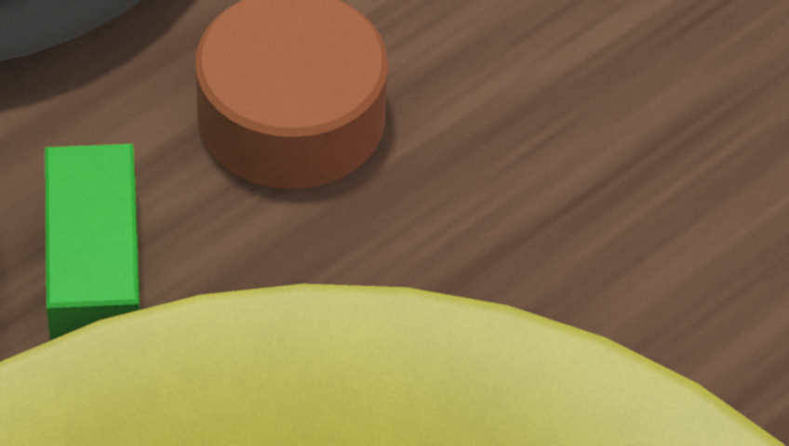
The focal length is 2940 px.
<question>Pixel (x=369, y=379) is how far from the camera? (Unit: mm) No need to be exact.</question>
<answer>Approximately 633 mm.</answer>
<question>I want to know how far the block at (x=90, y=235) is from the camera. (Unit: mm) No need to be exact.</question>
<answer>Its depth is about 651 mm.</answer>
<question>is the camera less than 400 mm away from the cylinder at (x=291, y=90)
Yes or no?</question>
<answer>No</answer>
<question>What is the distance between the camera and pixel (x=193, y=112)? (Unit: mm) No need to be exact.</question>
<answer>I'd estimate 699 mm.</answer>
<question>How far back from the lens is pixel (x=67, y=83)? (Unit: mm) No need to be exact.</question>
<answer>Estimated at 703 mm.</answer>
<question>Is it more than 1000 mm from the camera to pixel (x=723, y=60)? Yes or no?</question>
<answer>No</answer>
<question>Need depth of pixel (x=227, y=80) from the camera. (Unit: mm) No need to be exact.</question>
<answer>676 mm or so.</answer>
